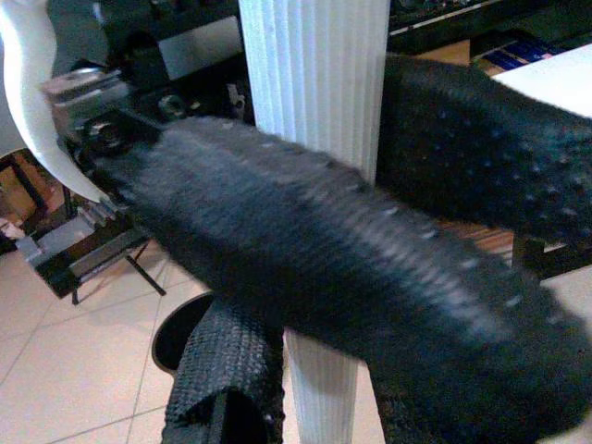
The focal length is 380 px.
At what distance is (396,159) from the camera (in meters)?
0.073

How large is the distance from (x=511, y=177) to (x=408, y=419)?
1.78 inches

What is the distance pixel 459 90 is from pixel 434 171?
0.048ft

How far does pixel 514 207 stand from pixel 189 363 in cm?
6.0

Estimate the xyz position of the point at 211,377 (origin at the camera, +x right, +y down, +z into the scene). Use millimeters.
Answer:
(-13, 25, 56)

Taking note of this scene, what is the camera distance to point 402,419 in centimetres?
6.6

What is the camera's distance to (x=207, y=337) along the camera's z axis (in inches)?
2.49

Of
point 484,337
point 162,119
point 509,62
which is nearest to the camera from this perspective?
point 484,337

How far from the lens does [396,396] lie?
7.1 cm

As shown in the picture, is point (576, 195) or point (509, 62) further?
point (509, 62)

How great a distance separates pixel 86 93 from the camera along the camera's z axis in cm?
6.7

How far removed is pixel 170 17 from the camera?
2.64 inches

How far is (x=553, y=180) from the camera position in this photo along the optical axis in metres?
0.057

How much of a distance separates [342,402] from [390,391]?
0.156 feet

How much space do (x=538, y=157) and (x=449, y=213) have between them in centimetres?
1.9

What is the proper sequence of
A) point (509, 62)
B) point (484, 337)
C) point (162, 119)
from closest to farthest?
point (484, 337) < point (162, 119) < point (509, 62)

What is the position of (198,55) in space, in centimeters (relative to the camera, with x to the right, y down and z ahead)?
(-1.9, -3.2, 7.2)

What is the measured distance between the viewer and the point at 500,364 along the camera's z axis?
4.8 cm

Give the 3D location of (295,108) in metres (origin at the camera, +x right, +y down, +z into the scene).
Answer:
(0.000, -0.017, 0.056)

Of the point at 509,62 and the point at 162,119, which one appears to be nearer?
the point at 162,119

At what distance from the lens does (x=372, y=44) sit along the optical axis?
0.054 m

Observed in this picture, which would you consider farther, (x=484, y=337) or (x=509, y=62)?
(x=509, y=62)
